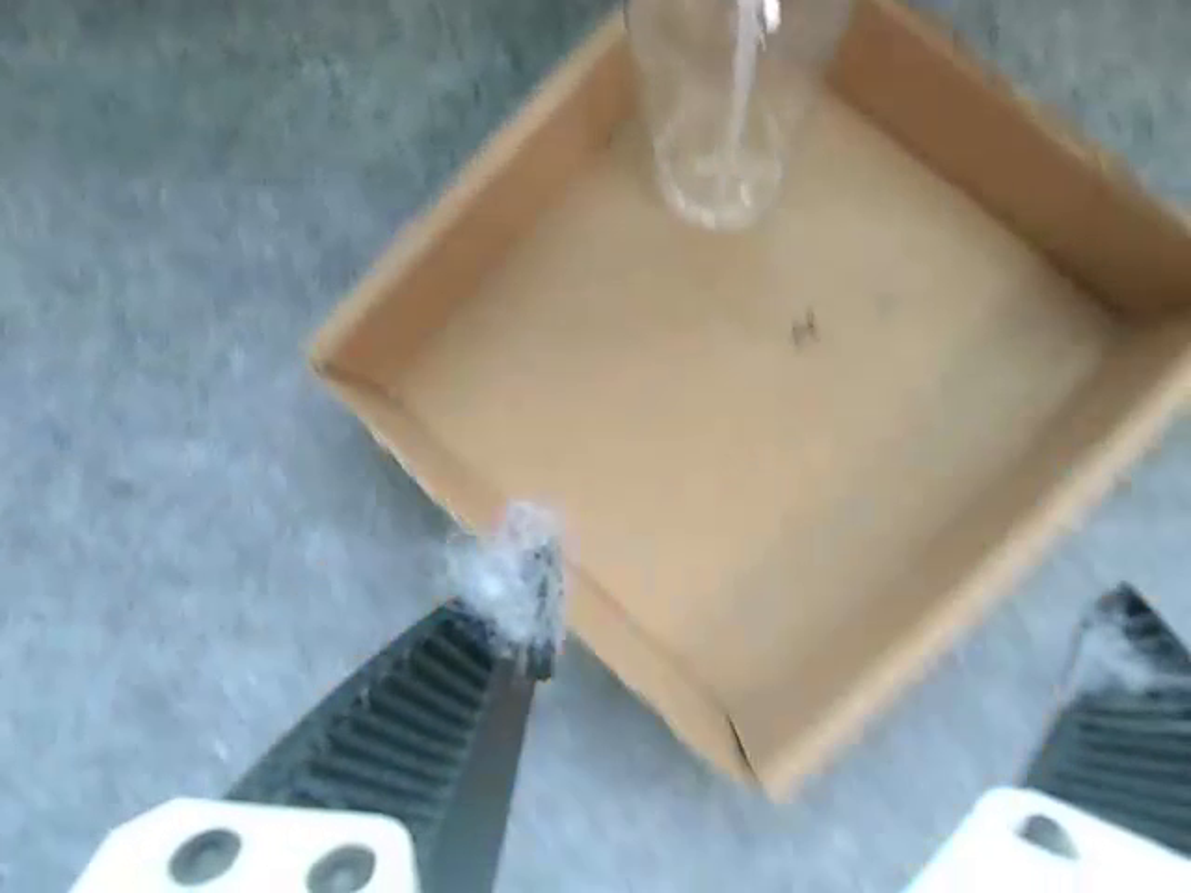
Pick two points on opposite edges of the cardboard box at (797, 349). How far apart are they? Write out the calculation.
True size: about 14.6 cm
Opposite edges: (536, 96), (1022, 567)
Apparent size = sqrt((1022 - 536)^2 + (567 - 96)^2) = 677 px
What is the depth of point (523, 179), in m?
0.204
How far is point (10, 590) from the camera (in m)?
0.246
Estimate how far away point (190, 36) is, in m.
0.247
